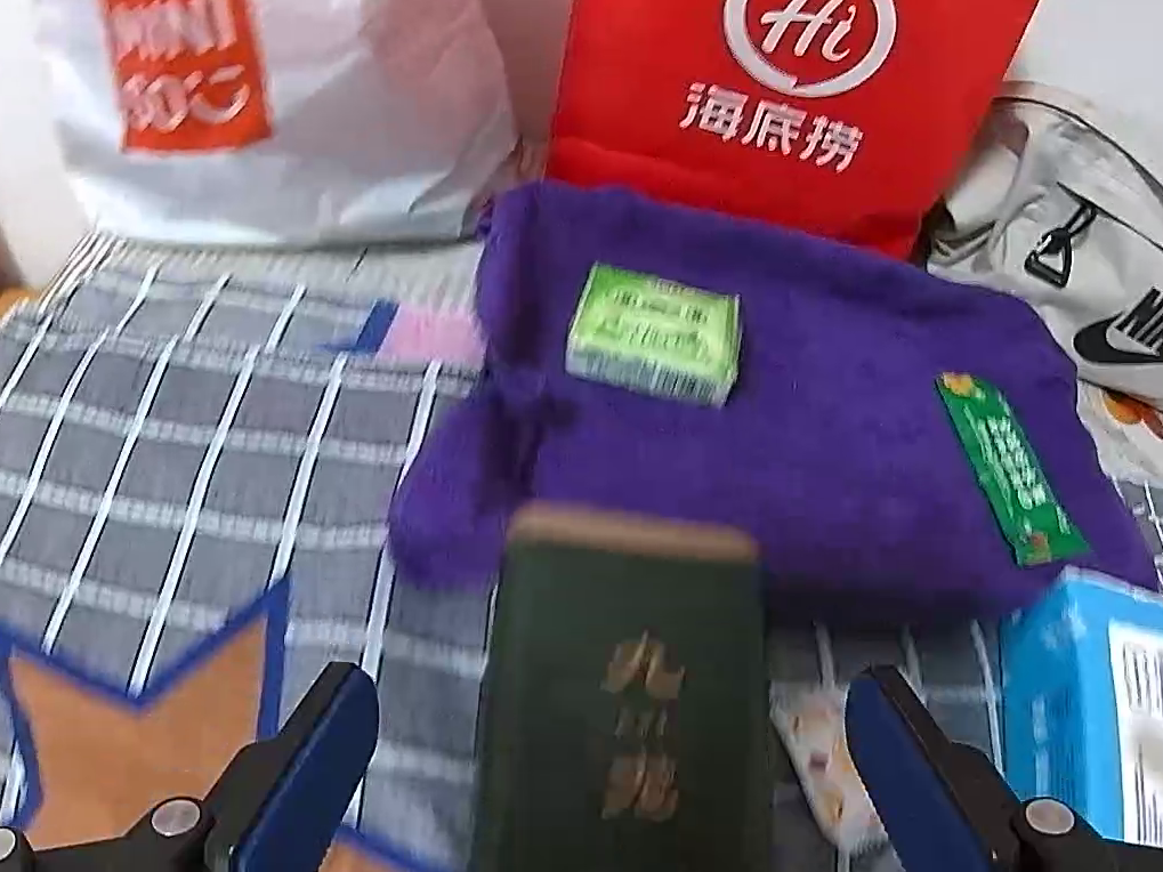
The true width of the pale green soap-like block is 0.075m.
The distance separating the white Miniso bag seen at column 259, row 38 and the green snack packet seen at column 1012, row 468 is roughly 0.416m.
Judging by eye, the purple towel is 0.325m from the camera.
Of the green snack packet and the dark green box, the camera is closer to the dark green box.
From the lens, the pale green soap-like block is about 0.301m away.
